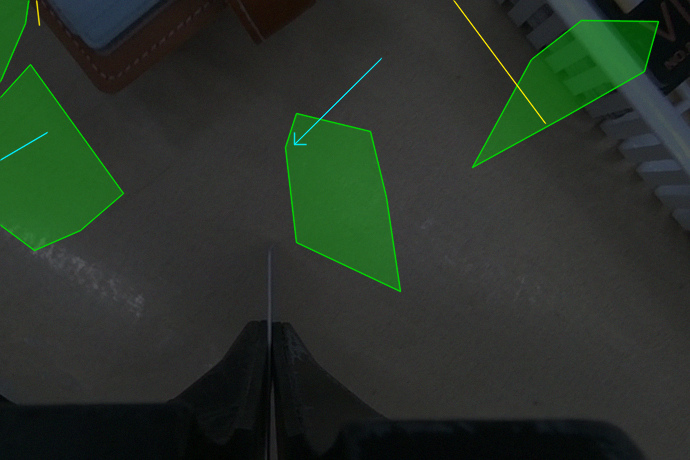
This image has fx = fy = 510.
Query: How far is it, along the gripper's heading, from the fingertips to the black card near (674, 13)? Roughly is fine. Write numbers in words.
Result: five centimetres
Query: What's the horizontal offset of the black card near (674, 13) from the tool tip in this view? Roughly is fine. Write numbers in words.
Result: eleven centimetres to the right
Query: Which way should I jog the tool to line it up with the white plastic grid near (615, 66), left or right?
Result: right
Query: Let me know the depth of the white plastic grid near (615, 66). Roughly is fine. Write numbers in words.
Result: thirteen centimetres
